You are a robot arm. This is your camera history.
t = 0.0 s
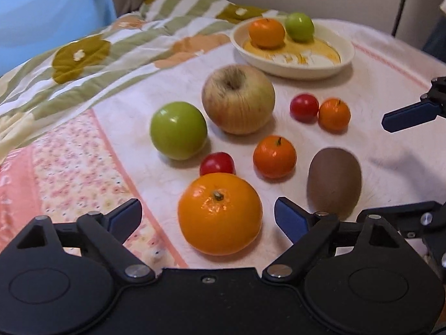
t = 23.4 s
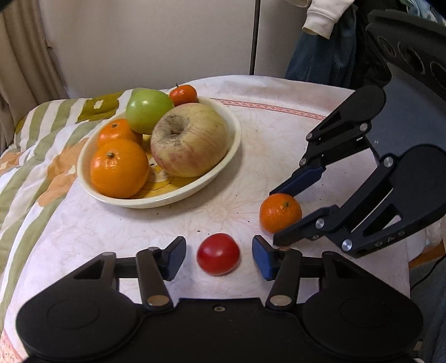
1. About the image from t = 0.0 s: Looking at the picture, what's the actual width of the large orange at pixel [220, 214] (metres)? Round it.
Maybe 0.06 meters.
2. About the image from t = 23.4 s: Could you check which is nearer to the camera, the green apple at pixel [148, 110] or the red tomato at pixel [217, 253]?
It looks like the red tomato is nearer.
